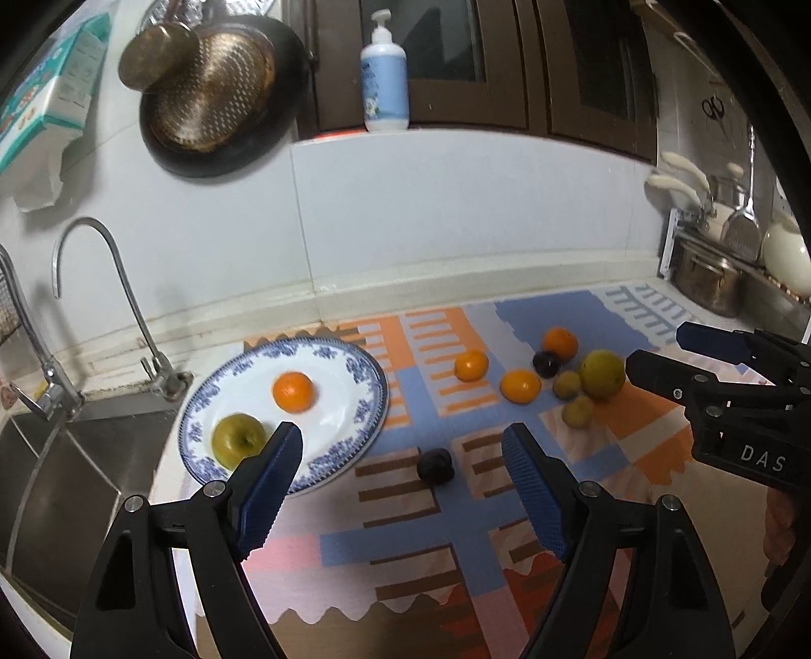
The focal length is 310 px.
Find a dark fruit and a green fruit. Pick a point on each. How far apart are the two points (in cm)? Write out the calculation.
Dark fruit: pixel (435, 468), depth ≈ 20.4 cm
Green fruit: pixel (237, 438), depth ≈ 20.6 cm
Offset in the image plane ≈ 14.8 cm
Depth offset = 20.6 - 20.4 = 0.2 cm
Straight-line distance = √(offset in the image plane² + depth offset²) = √(14.8² + 0.2²) = 14.8 cm
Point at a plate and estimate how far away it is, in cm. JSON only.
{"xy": [344, 419], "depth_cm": 26.5}
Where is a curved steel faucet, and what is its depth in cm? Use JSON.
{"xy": [170, 383], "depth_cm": 32.7}
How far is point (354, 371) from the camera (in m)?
0.315
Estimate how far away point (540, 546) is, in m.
0.158
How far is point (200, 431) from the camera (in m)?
0.251
